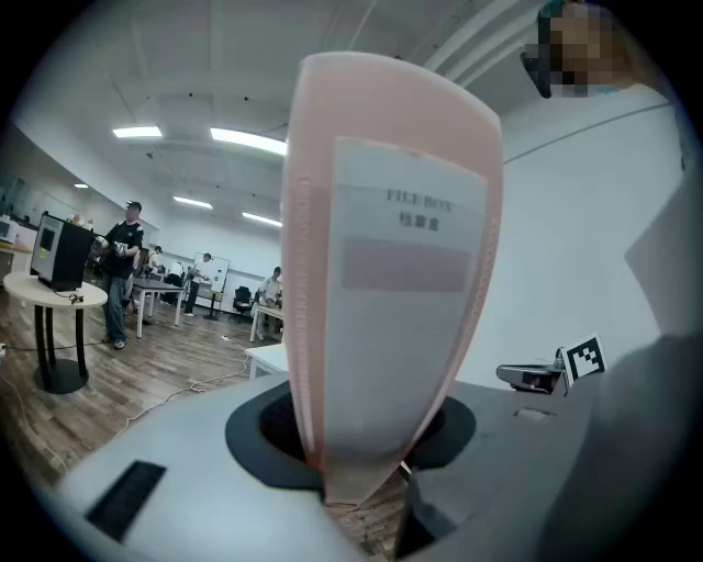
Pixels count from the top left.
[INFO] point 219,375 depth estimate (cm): 158
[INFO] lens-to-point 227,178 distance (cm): 328
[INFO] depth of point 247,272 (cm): 509
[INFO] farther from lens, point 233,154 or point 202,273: point 202,273
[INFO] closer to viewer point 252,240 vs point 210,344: point 210,344
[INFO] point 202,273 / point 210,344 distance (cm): 326
